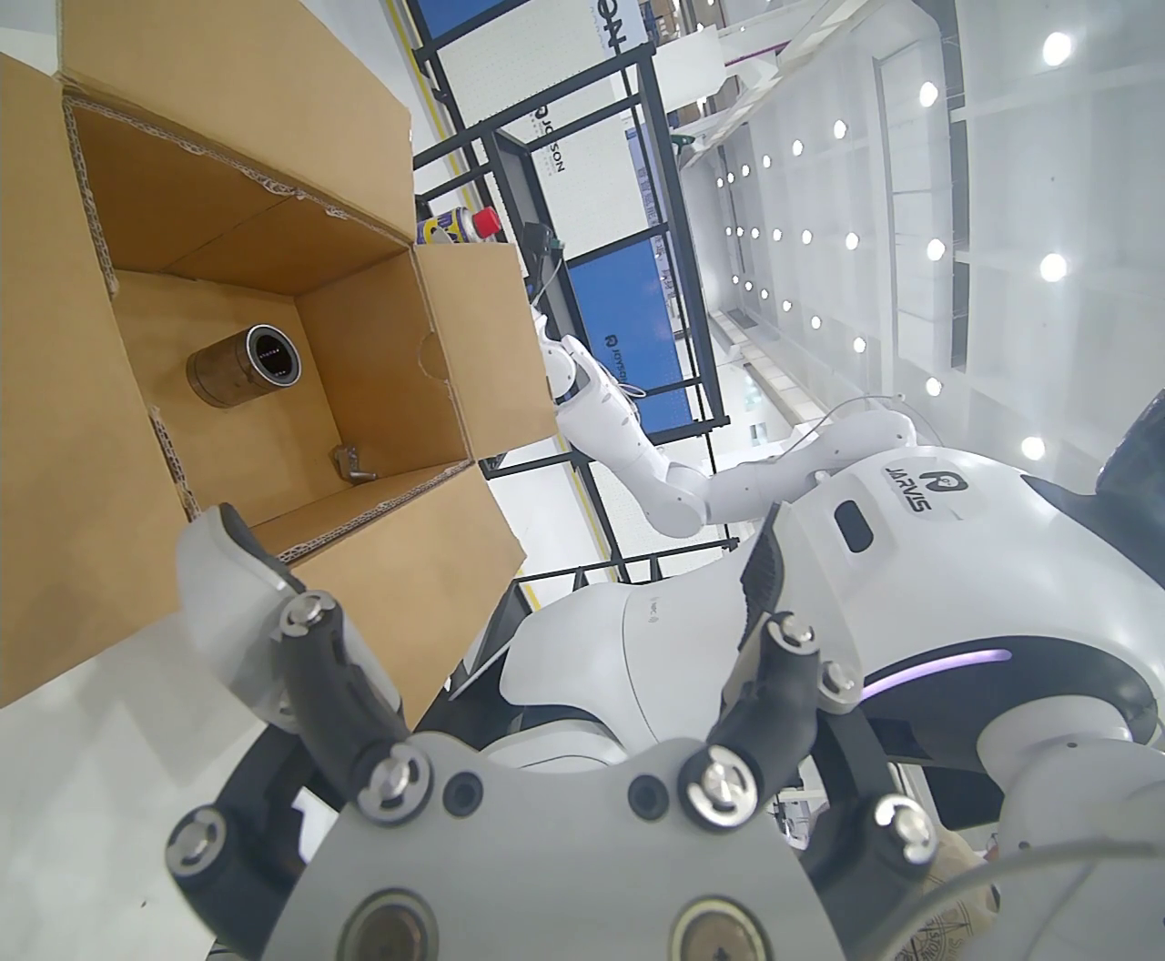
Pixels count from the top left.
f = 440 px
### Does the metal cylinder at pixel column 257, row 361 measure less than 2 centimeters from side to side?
no

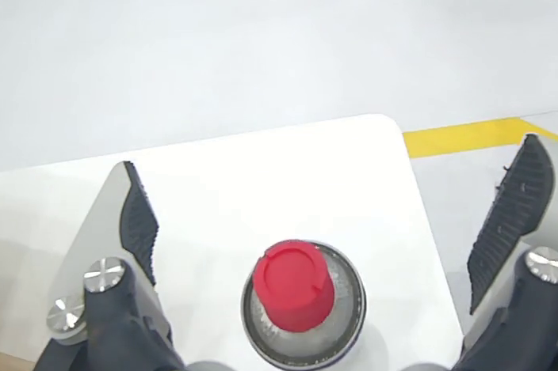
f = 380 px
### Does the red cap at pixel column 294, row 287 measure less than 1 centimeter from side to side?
no

